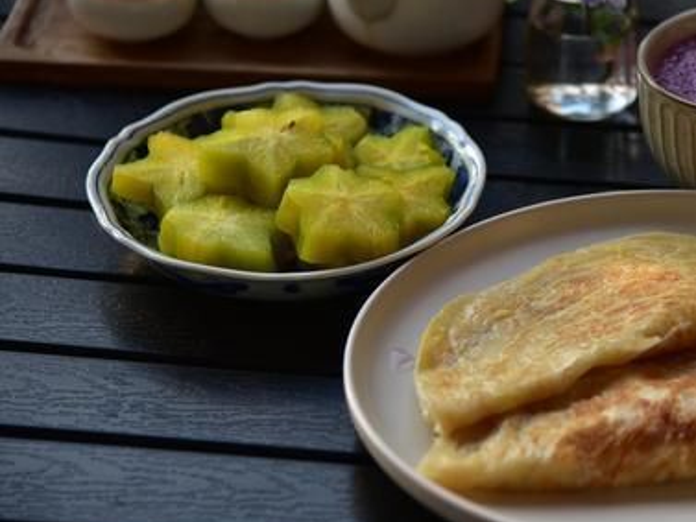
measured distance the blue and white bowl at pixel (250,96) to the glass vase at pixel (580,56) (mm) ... 154
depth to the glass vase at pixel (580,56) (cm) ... 112.5
